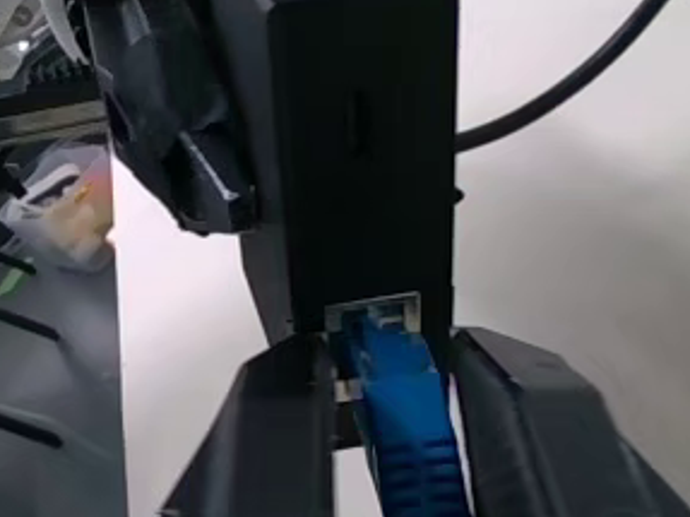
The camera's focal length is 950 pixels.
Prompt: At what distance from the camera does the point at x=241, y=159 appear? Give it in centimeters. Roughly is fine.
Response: 11

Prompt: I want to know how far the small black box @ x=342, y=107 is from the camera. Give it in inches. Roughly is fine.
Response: 4

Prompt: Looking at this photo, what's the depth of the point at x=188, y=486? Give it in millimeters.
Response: 72

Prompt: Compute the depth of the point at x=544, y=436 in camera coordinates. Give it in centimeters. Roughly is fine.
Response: 7

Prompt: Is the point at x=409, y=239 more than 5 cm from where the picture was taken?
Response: Yes.

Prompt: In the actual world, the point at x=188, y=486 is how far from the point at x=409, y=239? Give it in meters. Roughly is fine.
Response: 0.04

